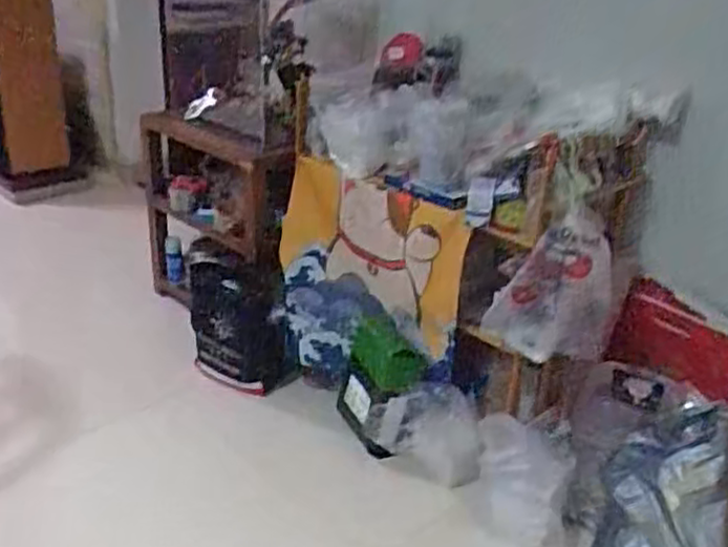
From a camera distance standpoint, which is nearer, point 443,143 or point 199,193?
point 443,143

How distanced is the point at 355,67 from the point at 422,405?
2.665 feet

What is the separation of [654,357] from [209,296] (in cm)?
115.0

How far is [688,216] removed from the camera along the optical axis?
5.338 ft

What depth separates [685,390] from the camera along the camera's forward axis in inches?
65.87

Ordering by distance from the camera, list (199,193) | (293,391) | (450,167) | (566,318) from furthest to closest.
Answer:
1. (199,193)
2. (293,391)
3. (450,167)
4. (566,318)

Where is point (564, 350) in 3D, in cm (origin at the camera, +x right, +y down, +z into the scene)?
(41.3, 15.8, 160.6)

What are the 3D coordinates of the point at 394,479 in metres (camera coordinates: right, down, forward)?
(0.071, 0.475, 1.773)

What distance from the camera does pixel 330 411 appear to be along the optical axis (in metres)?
1.944

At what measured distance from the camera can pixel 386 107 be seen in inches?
69.15

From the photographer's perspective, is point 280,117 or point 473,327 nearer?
point 473,327

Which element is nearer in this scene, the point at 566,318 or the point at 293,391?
the point at 566,318

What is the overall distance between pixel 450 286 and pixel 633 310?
15.40 inches

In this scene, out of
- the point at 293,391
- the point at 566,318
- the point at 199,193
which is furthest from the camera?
the point at 199,193

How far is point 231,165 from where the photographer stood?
2.154 m

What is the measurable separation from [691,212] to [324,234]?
0.842m

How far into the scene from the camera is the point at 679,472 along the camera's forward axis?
152.7 cm

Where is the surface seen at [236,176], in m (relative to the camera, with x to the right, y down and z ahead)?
(-0.357, -0.270, 2.162)

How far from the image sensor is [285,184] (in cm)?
204.4

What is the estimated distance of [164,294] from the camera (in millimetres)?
2427

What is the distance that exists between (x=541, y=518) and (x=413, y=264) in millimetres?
623

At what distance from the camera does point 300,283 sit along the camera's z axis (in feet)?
6.586

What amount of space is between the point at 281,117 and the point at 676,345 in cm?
114.8
